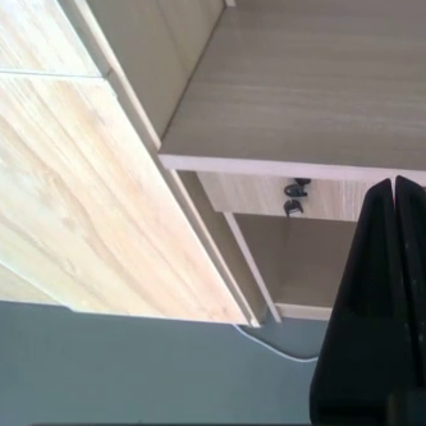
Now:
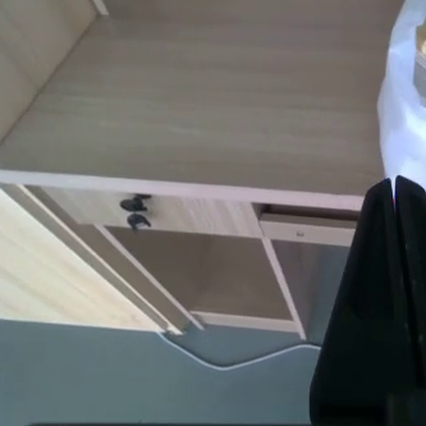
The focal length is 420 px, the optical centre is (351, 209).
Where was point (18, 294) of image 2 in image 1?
[116, 287]
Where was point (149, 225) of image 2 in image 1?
[300, 212]
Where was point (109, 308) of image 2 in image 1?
[204, 301]
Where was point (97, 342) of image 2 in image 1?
[175, 335]
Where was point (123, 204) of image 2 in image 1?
[287, 189]
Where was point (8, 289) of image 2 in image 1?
[109, 281]
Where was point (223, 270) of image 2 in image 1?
[302, 263]
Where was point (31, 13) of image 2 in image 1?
[186, 3]
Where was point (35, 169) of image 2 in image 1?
[204, 154]
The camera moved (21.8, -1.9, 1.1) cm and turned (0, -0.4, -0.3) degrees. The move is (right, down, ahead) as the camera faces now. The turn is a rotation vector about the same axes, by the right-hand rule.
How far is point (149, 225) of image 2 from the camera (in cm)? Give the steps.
In image 1: (300, 212)
Lens distortion: small
Without the rotation = (300, 212) rotated by (0, 0.4, 0.3) degrees = (303, 212)
Shift in x = 303 - 149 = 154 px
Pixels from centre = 303 - 351 = -48 px
Depth = (focal length * move right - pixels from centre * move ahead) / shift = (420 * 21.8 - (-48) * 1.1) / 154 = (9156 - (-52.8)) / 154 = 9208.8 / 154 = 59.8 cm
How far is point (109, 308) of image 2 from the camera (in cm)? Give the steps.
In image 1: (204, 301)
Lens distortion: small
Without the rotation = (204, 301) rotated by (0, 0.4, 0.3) degrees = (207, 300)
Shift in x = 207 - 109 = 98 px
Pixels from centre = 207 - 351 = -144 px
Depth = (focal length * move right - pixels from centre * move ahead) / shift = (420 * 21.8 - (-144) * 1.1) / 98 = (9156 - (-158.4)) / 98 = 9314.4 / 98 = 95.0 cm
